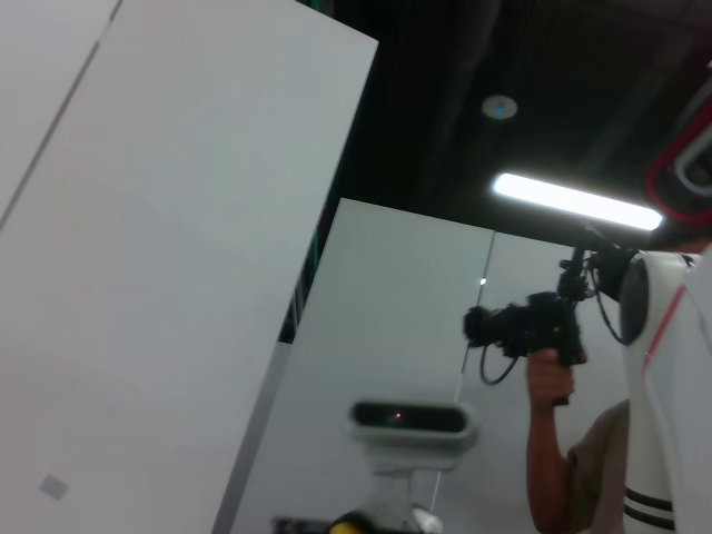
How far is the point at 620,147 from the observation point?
12.188 ft

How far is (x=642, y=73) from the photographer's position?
128.69 inches

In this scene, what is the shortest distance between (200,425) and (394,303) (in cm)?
71.0

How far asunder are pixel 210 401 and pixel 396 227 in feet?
2.74

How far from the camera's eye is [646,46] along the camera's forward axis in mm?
3143

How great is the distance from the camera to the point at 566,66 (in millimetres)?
3336

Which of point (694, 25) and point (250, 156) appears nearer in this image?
point (250, 156)

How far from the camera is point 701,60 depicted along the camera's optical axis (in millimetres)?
3107

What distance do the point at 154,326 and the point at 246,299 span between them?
0.423ft

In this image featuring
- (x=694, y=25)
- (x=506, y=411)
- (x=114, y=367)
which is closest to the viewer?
(x=114, y=367)

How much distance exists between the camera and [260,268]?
0.97 metres

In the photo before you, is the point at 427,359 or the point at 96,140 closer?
the point at 96,140

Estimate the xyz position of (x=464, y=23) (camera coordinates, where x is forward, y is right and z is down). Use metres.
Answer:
(3.243, 0.550, -1.171)

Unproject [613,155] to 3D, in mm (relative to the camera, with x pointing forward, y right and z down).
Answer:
(3783, 1466, -637)

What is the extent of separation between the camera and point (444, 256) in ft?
5.16

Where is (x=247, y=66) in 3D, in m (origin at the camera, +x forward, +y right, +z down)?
(1.066, -0.158, -0.320)

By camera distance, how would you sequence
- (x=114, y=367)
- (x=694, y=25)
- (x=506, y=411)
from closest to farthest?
(x=114, y=367) → (x=506, y=411) → (x=694, y=25)

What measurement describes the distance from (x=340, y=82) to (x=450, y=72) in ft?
8.33

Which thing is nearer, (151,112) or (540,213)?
(151,112)

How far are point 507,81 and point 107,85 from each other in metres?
2.87

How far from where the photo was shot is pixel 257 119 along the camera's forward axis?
104.4cm

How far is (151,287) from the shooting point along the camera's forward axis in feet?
2.99

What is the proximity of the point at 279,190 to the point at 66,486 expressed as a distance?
48.9cm
